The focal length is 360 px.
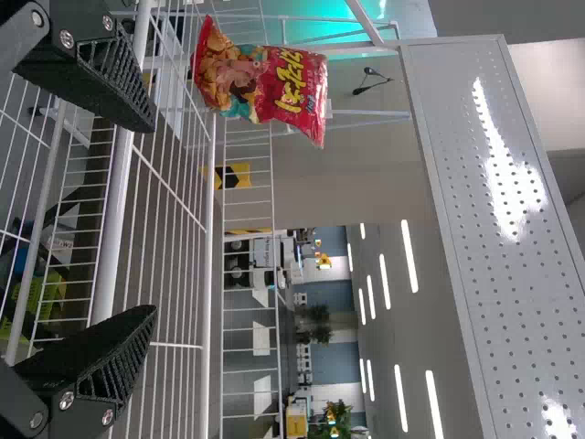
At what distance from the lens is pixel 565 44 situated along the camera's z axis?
6.042 feet

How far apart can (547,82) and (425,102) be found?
63.53 inches

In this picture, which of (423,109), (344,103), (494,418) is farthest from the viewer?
(344,103)

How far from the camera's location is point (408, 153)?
1689 millimetres

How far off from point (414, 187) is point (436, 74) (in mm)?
1322

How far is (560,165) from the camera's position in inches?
68.78

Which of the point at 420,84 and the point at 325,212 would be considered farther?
the point at 325,212

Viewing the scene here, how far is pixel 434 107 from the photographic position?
23.86 inches

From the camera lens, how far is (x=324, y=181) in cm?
177.8

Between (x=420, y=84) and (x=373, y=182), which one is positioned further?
(x=373, y=182)

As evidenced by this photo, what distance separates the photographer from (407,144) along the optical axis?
1.71 m

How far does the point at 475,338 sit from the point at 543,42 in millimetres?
2050

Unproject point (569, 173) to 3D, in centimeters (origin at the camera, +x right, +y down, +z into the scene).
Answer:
(138.8, -22.5, 181.8)

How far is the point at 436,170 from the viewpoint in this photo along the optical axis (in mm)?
560

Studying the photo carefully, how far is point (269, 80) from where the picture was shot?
0.58m

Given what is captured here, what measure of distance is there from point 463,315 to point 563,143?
1.60 meters

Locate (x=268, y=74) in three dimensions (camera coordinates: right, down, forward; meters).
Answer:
(-0.046, -0.232, 0.583)
